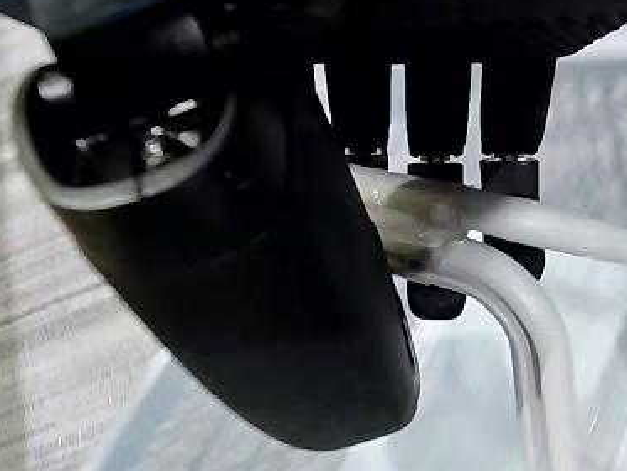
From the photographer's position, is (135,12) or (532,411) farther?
(532,411)

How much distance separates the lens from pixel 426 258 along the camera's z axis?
103mm

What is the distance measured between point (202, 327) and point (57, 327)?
943 millimetres

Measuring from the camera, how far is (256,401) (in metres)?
0.083

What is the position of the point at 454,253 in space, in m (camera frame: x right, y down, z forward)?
(0.029, 0.004, 0.102)

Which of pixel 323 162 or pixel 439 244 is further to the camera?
pixel 439 244

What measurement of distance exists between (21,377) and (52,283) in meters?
0.155

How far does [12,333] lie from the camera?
95.0 cm

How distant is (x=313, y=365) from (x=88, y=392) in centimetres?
86.8

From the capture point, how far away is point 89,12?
2.22 inches

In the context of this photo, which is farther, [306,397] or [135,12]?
[306,397]

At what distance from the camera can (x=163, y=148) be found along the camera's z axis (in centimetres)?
6.0

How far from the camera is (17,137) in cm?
6.5

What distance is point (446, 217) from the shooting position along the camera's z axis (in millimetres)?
104

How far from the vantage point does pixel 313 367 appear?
7.7 cm

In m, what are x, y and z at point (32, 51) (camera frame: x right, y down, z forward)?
(-0.608, -0.408, 1.227)
